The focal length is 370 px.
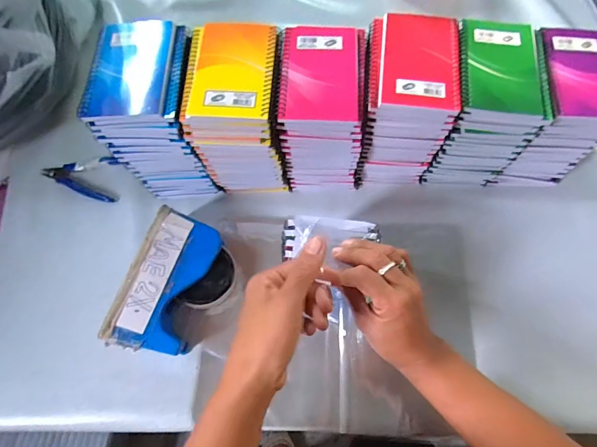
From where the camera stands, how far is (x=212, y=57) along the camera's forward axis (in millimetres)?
401

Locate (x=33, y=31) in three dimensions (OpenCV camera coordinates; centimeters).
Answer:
(-31.9, -23.3, 46.8)

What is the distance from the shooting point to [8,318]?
483 millimetres

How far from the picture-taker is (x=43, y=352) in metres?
0.468

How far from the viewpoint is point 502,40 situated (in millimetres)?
404

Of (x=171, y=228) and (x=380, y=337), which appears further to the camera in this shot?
(x=171, y=228)

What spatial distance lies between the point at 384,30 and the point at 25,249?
53.4 cm

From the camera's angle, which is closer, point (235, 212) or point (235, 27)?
point (235, 27)

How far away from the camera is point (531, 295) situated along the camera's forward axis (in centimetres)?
48.0

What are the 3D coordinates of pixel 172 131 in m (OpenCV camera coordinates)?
(-0.134, -0.099, 0.406)

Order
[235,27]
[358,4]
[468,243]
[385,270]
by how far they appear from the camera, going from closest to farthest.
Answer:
[385,270] < [235,27] < [468,243] < [358,4]

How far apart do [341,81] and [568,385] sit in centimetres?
45.9

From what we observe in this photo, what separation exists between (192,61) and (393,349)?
35.7 centimetres

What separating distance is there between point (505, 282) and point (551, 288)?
63mm

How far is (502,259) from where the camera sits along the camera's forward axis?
49.6 centimetres

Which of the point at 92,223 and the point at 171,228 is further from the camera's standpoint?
the point at 92,223

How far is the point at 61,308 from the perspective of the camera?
492mm

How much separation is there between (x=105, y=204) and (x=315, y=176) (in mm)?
298

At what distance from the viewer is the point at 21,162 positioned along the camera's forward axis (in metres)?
0.560

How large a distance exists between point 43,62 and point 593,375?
2.597 feet

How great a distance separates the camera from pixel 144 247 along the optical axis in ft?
1.421

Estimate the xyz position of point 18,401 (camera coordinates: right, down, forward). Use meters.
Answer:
(-0.316, 0.202, 0.439)

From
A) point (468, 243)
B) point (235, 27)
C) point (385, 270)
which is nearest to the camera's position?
point (385, 270)
